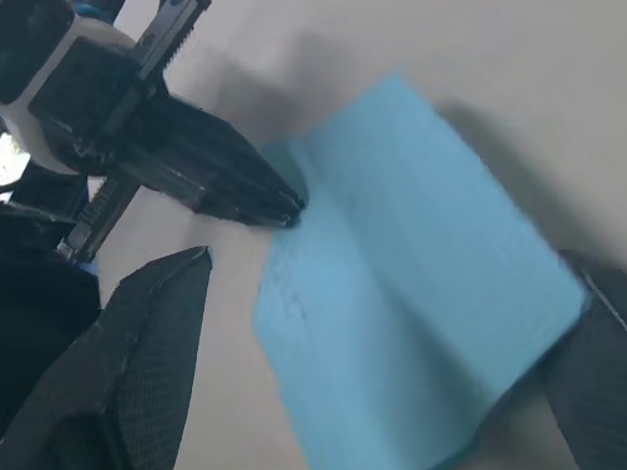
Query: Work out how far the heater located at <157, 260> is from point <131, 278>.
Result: no heater in this image
Query: I want to know how far the sheet located at <444, 235> is from the camera.
Result: approximately 0.108 meters
